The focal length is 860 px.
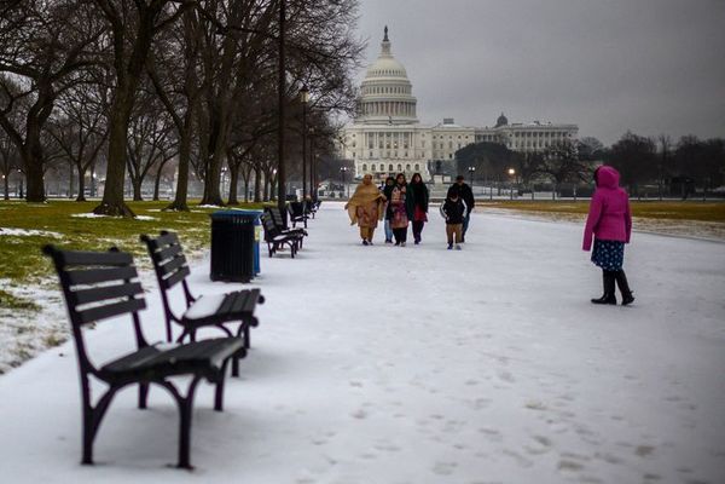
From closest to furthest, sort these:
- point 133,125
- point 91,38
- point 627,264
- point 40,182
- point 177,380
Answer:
point 177,380
point 627,264
point 91,38
point 40,182
point 133,125

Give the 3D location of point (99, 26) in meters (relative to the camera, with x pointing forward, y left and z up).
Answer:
(35.31, 10.81, 8.87)

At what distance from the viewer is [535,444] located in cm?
480

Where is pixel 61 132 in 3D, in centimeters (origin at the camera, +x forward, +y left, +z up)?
(6144, 2157, 782)

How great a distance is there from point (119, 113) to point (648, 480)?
23.7m

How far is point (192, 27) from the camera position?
3456 cm

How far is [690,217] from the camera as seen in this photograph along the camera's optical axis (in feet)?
153

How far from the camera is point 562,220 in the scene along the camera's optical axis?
137 feet

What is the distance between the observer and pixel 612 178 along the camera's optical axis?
35.4 feet

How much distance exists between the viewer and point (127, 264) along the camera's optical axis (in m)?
5.45

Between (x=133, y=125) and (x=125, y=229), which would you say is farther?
(x=133, y=125)

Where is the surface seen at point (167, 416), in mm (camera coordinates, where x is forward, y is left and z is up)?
(5254, 1194, -1068)

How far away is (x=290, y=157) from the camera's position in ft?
216

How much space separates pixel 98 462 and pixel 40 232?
15.8 metres

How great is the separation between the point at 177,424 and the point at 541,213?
51.1 m

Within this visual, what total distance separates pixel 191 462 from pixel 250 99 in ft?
131

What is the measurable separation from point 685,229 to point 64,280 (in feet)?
103

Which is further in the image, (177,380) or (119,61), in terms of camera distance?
(119,61)

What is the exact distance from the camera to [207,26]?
35406 millimetres

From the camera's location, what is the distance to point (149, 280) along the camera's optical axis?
12297 mm

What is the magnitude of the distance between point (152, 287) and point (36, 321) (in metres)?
3.47

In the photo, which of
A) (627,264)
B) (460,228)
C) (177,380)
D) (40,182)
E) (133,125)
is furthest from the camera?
(133,125)
